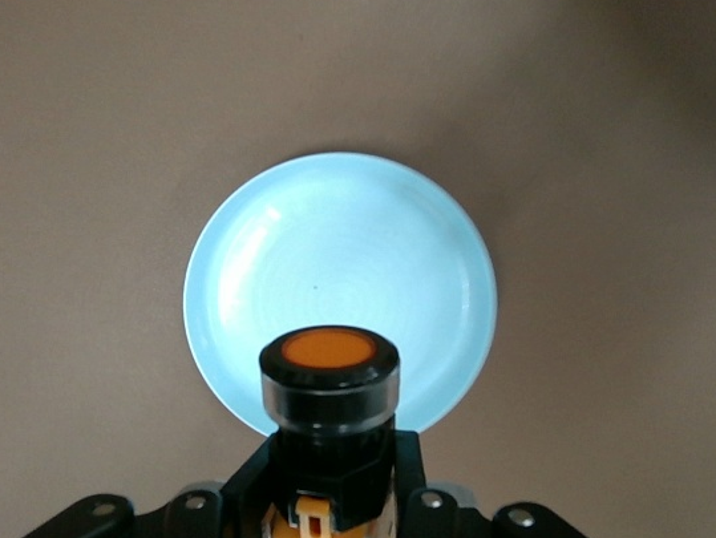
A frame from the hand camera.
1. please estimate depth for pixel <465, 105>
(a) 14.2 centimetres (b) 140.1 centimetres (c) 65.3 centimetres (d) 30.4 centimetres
(d) 30.4 centimetres
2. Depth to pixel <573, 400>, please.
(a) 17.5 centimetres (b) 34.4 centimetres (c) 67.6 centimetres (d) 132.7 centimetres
(b) 34.4 centimetres
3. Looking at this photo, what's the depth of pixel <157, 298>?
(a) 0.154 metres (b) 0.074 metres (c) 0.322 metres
(c) 0.322 metres
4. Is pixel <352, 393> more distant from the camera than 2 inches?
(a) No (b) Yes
(b) Yes
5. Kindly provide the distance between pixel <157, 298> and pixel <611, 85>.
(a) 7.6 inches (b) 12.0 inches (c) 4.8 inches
(b) 12.0 inches
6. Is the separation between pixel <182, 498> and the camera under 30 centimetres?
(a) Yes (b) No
(a) Yes
